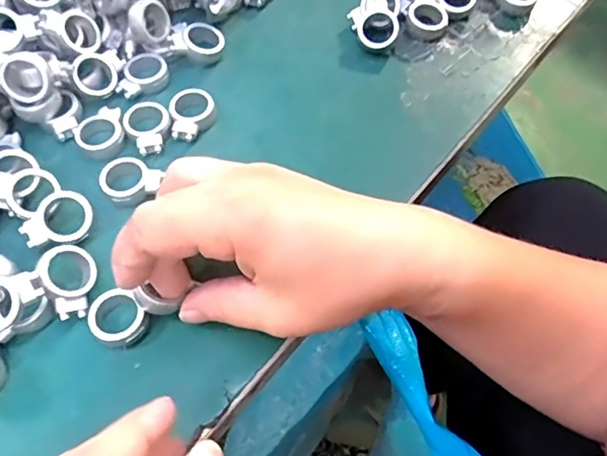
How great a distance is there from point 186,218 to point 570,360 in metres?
0.190

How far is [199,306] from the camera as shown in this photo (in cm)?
24.5

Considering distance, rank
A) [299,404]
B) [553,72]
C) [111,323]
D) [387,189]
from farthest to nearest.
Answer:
[553,72] → [299,404] → [387,189] → [111,323]

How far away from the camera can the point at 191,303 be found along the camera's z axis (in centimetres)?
24.8

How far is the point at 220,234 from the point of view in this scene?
205mm

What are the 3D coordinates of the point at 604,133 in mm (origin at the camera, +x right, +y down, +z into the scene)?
(664, -208, 1210)

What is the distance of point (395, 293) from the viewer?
0.719ft

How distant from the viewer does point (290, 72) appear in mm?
346

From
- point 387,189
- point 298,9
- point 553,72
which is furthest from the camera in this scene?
point 553,72

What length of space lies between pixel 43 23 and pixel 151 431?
245 mm

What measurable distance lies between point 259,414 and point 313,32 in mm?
243

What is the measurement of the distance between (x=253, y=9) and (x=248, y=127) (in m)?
0.102

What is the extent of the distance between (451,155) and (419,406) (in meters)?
0.145

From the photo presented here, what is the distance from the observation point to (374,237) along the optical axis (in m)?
0.217

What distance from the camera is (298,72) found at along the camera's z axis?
345 mm

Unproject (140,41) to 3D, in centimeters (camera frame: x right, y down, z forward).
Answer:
(-10.0, -11.4, 34.1)

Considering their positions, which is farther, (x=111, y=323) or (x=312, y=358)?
(x=312, y=358)

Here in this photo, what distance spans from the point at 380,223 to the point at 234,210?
0.204 ft

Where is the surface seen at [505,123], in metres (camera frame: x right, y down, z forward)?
(0.232, -0.119, 0.633)

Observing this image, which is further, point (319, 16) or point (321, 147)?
point (319, 16)

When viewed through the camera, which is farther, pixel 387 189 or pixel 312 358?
pixel 312 358

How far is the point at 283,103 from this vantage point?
0.334 m

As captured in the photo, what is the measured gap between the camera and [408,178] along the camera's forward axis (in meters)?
0.307
